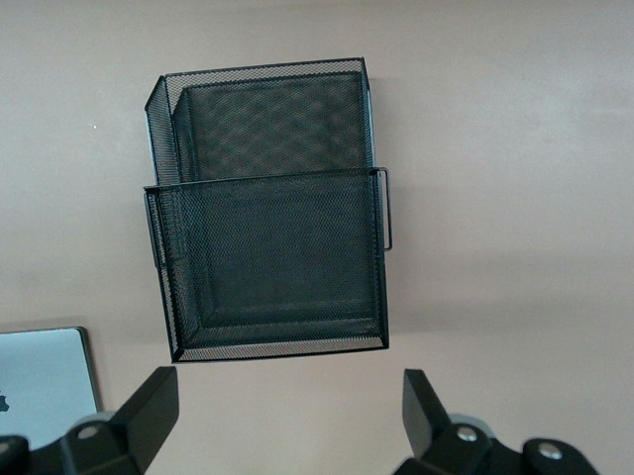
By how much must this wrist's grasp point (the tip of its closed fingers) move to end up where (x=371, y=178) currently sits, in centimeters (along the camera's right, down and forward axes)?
(6.8, -12.6, 25.5)

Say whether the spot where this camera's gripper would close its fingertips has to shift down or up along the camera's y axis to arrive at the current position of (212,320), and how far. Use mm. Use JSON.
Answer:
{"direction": "down", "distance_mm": 57}

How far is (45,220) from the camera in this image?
56.2cm

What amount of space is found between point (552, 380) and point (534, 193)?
291 millimetres

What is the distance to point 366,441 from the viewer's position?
1.992ft

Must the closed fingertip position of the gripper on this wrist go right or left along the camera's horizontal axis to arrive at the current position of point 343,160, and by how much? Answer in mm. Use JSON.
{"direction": "right", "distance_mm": 44}

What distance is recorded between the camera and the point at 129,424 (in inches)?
4.45

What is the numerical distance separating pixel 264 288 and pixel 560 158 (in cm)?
45.7

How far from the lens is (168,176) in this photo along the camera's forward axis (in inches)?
17.80

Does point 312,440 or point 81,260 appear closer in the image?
point 81,260

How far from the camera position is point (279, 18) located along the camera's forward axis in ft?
1.678

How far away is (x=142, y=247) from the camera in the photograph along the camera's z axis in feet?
1.854

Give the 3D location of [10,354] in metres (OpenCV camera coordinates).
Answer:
(-0.480, 0.180, 0.590)

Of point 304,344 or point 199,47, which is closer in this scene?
point 304,344

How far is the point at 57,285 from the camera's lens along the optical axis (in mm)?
577

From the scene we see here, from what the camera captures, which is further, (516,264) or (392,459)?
(392,459)

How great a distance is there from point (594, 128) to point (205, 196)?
55.1 cm

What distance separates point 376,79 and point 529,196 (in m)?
0.271

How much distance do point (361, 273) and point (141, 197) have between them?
0.338 m

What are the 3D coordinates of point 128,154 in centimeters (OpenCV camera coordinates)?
(-27.3, -12.0, 54.4)

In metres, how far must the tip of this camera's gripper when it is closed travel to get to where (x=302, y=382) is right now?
0.460

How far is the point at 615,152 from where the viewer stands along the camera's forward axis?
1.734ft

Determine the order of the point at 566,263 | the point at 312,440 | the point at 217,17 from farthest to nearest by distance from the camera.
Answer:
1. the point at 312,440
2. the point at 566,263
3. the point at 217,17

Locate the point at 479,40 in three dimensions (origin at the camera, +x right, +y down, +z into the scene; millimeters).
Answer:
(215, -267, 510)

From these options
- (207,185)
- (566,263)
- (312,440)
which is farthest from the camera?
(312,440)

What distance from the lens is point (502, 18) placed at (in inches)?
19.87

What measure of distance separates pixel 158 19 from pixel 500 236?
0.563m
